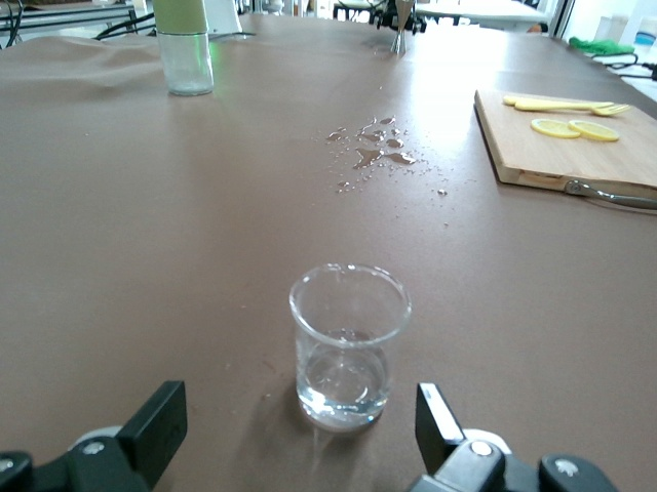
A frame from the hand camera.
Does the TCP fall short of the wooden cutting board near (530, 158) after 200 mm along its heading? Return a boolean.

True

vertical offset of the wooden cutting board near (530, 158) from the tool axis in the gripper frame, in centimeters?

Up 12.2 cm

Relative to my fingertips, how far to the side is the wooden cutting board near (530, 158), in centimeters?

Right 21.6 cm

